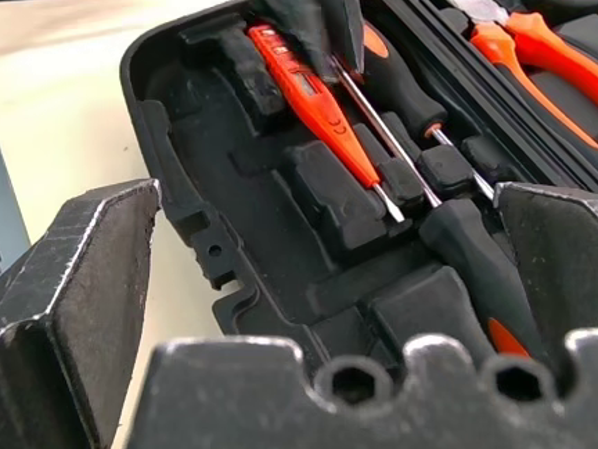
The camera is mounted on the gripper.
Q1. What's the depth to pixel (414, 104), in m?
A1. 0.24

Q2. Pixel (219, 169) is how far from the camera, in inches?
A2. 9

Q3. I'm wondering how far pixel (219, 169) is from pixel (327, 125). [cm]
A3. 5

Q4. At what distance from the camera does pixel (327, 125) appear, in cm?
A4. 23

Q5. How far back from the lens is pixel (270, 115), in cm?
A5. 24

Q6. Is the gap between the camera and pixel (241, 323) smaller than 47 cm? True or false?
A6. True.

